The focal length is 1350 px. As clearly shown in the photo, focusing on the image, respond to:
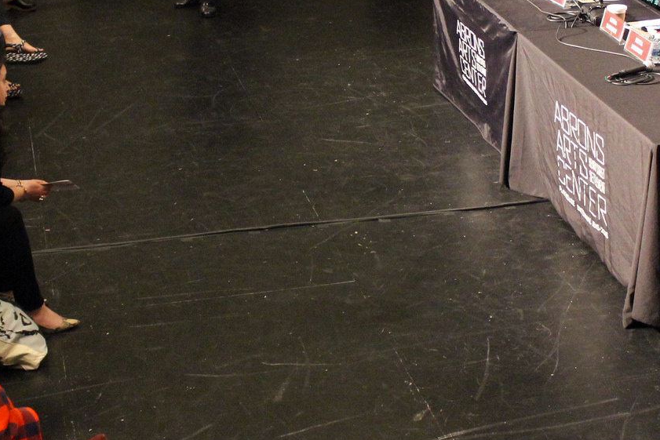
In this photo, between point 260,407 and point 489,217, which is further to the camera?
point 489,217

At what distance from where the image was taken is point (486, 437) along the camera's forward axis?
404 cm

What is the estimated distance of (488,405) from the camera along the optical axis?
4202mm

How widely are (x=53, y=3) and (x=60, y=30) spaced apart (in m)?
0.72

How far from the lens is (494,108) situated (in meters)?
6.15

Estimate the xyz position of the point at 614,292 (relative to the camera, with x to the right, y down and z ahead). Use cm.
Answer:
(102, 26, 483)

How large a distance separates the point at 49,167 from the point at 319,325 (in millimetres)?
2100

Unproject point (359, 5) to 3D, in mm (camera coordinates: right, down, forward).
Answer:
(195, -1404, 8812)

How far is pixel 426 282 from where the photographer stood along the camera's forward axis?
16.4ft

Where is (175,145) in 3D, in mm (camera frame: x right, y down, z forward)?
(-732, -357, 6504)

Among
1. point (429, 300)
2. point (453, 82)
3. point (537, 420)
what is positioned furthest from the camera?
point (453, 82)

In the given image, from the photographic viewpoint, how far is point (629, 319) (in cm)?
455

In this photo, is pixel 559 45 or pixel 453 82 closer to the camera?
pixel 559 45

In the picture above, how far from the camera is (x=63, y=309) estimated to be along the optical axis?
4964 mm

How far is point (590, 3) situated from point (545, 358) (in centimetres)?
209

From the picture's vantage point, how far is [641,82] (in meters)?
4.93

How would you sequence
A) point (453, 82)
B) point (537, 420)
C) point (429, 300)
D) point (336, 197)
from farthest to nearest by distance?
1. point (453, 82)
2. point (336, 197)
3. point (429, 300)
4. point (537, 420)

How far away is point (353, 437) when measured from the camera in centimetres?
409

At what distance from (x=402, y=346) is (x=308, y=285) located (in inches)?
23.2

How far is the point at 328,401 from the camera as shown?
429cm

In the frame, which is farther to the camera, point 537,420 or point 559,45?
point 559,45

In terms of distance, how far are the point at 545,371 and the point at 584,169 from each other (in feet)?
3.34

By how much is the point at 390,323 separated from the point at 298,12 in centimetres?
435
